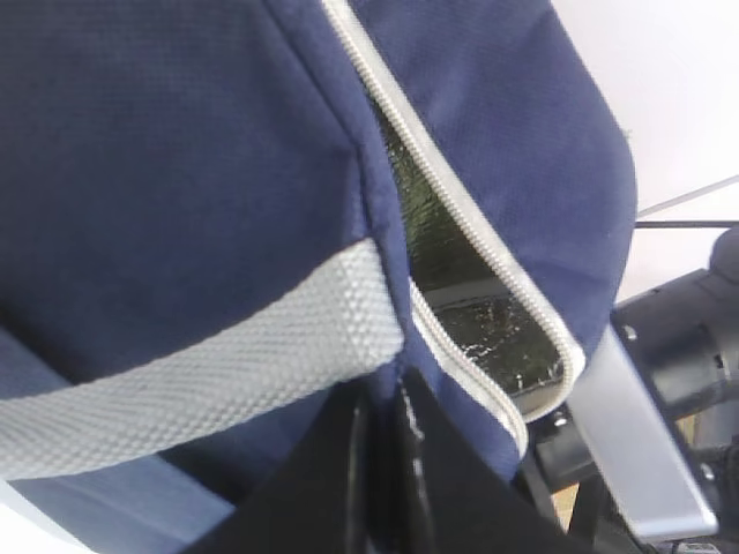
### How far back from the lens is the point at <116, 431> in m?
Roughly 0.111 m from the viewpoint.

### Depth estimate for the point at <215, 392>, please. In m, please.
0.108 m from the camera.

### What's the camera's distance to the point at <662, 30> in m?
It's roughly 0.741 m from the lens.

### how far is it the point at <671, 109> to the point at <159, 417>
In m, please.
Estimated: 0.872 m.

### I'd like to know which is nearer the camera: the point at <671, 109> or the point at <363, 451>.
The point at <363, 451> is nearer the lens.

### What depth does the camera see the point at <701, 53> at in m?
Maybe 0.745 m.

### How far does the point at <159, 417> lie from the point of view of this shot in m?
0.110 m, roughly.

